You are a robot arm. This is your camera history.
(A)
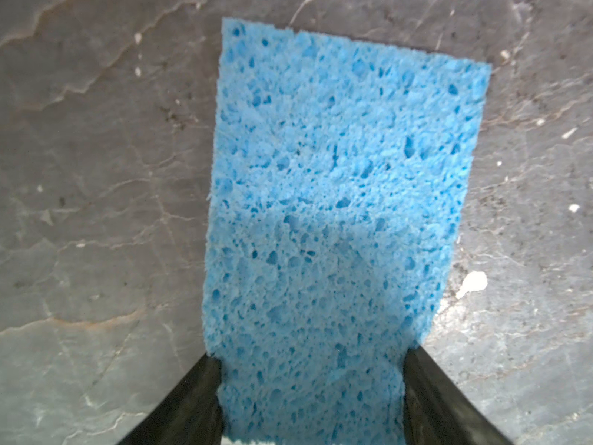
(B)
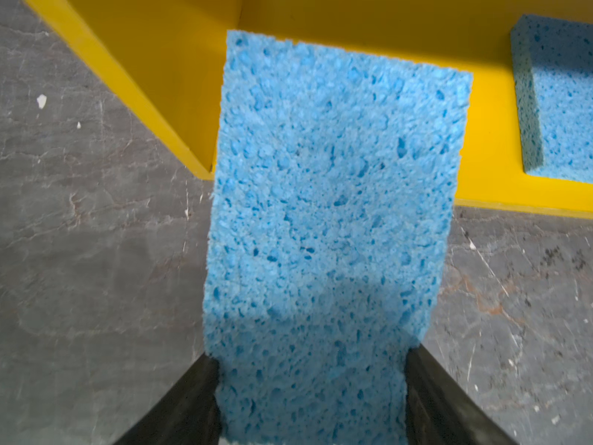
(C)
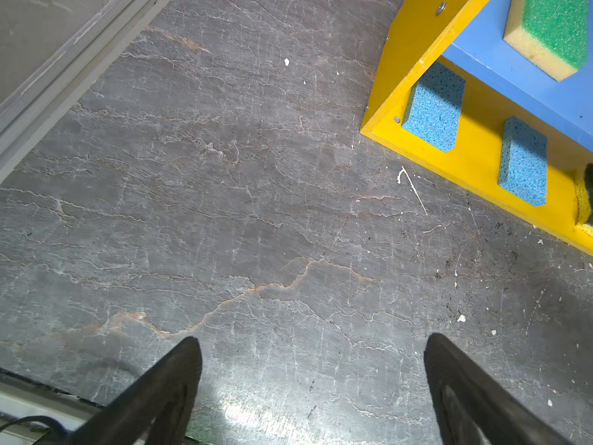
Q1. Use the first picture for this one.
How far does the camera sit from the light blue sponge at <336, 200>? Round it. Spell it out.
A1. Seven centimetres.

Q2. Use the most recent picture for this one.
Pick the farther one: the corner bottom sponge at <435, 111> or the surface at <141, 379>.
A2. The corner bottom sponge at <435, 111>.

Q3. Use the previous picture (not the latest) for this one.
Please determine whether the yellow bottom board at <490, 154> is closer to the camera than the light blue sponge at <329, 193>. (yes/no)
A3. No.

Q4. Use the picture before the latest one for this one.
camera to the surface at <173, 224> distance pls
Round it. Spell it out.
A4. Seventeen centimetres.

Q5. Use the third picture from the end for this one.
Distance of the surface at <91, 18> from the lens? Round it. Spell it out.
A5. Eight centimetres.

